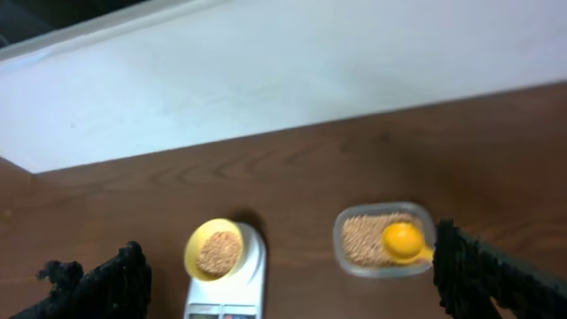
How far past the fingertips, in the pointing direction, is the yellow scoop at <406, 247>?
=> Approximately 29.8 centimeters
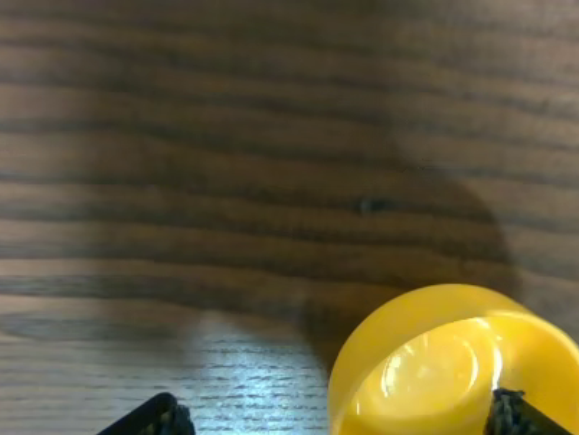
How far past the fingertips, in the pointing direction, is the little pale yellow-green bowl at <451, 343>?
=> Approximately 3.3 centimeters
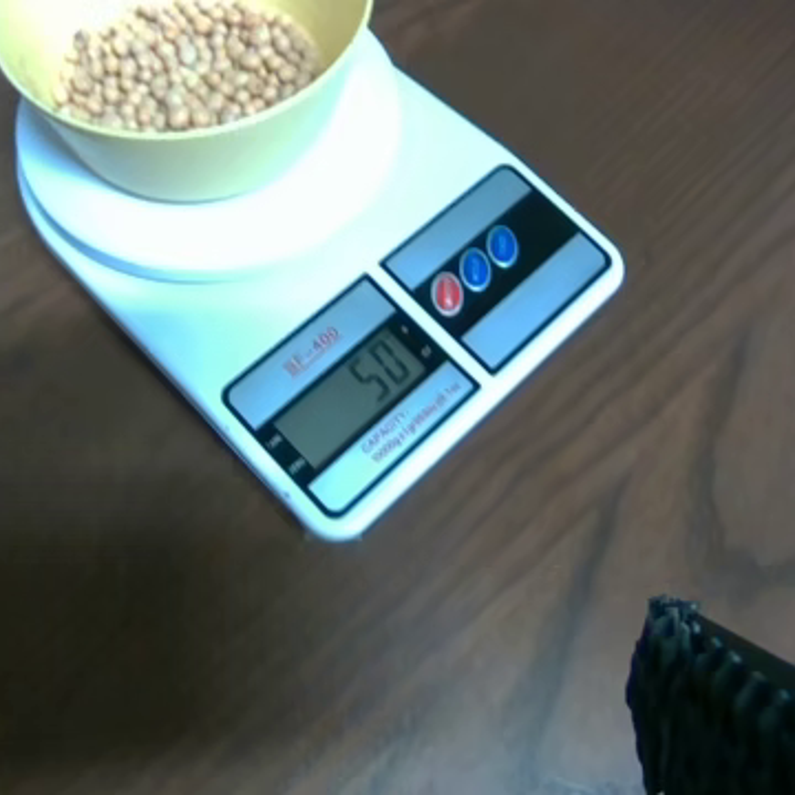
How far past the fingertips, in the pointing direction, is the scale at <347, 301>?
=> Approximately 16.2 centimeters
